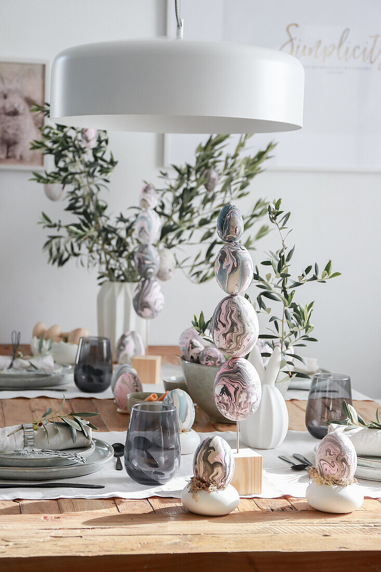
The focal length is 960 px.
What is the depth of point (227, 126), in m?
1.612
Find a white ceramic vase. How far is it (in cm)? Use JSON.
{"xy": [268, 407], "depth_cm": 149.4}
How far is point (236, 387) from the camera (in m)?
1.272
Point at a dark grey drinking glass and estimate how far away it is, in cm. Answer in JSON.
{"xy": [153, 444], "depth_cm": 127.2}
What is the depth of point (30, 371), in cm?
196.7
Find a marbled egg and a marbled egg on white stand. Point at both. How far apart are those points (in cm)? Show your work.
Marbled egg: at (237, 389), depth ≈ 127.2 cm
Marbled egg on white stand: at (337, 470), depth ≈ 122.1 cm
Gap across the image ≈ 15.9 cm
Depth gap = 127.2 - 122.1 = 5.1 cm
Total distance = √(gap across the image² + depth gap²) = √(15.9² + 5.1²) = 16.7 cm
